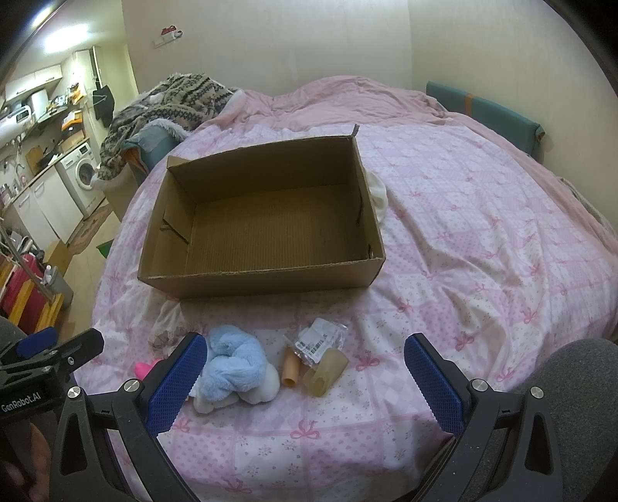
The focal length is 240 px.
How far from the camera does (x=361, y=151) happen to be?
23.22 inches

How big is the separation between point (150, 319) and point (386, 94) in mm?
1476

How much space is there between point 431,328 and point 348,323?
9.8cm

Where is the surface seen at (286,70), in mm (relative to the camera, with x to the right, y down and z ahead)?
(-141, -1378, 1228)

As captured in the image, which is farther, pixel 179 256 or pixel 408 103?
pixel 408 103

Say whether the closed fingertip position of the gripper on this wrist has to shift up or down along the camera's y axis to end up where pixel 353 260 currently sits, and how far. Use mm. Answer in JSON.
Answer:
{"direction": "up", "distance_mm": 46}

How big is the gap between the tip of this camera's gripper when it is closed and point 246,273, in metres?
0.117

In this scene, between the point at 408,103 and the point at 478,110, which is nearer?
the point at 478,110

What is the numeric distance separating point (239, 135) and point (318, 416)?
0.932 meters

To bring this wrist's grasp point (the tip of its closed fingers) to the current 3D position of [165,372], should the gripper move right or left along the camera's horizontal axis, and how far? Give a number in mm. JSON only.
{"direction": "left", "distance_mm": 54}

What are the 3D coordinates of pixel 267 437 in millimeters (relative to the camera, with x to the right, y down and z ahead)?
(-35, 150, 170)

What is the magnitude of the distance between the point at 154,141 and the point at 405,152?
734 mm

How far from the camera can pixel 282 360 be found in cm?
24.4

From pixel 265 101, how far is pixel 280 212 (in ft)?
4.343

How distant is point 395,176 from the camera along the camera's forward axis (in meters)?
0.472

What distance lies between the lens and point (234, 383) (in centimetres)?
17.9

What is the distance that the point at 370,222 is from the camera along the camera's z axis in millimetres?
250

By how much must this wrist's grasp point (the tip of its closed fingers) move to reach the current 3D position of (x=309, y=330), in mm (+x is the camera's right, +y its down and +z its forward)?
(2, 29, 111)

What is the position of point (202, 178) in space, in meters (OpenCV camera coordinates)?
(-0.165, -0.141, 0.331)

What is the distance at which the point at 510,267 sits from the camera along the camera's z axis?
0.823 ft

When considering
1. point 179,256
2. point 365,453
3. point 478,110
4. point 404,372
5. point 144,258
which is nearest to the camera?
point 365,453

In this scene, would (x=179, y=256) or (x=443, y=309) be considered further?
(x=179, y=256)

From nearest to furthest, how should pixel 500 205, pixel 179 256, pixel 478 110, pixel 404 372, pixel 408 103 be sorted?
pixel 404 372 → pixel 179 256 → pixel 500 205 → pixel 478 110 → pixel 408 103

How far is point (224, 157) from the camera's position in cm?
29.9

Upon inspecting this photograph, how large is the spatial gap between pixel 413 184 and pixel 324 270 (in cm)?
35.2

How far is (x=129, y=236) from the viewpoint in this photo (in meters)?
0.392

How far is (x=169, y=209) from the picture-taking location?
305mm
